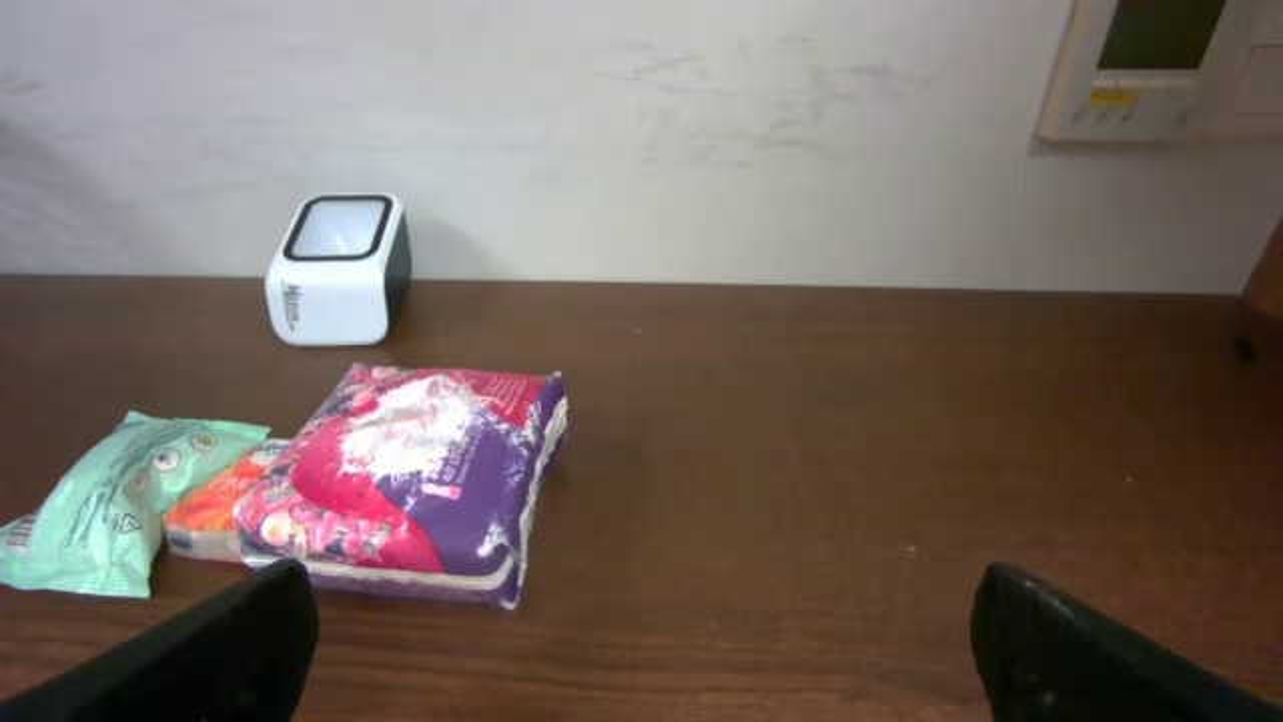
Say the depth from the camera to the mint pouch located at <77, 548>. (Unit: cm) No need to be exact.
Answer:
28 cm
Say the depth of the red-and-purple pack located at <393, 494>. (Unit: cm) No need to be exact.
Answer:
28 cm
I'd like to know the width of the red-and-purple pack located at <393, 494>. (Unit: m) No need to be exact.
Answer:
0.12 m
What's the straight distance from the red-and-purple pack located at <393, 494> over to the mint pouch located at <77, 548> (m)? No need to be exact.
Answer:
0.14 m
